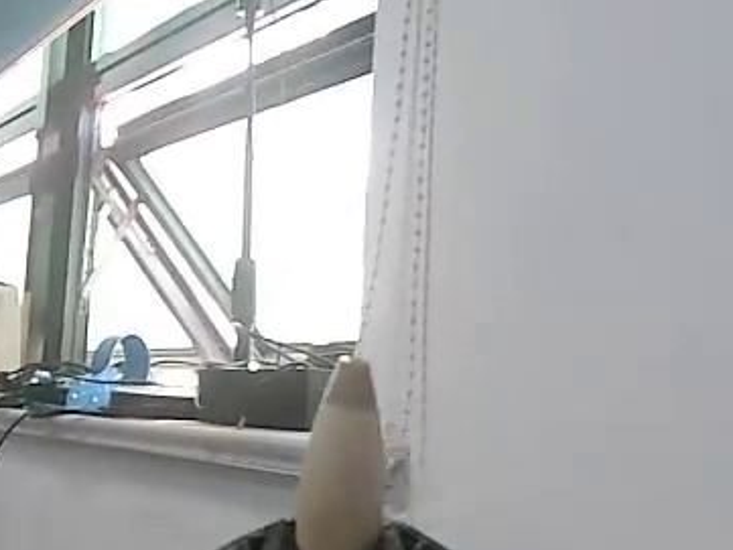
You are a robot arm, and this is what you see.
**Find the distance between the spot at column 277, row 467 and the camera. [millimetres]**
About 781 millimetres.

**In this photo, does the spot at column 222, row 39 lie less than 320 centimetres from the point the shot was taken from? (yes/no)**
Yes.

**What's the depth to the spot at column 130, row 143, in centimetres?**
About 154 centimetres.

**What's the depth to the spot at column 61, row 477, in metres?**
About 1.20 metres.

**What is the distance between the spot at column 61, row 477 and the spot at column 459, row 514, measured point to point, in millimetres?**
About 733 millimetres.

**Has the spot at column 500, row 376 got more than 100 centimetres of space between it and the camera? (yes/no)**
No.

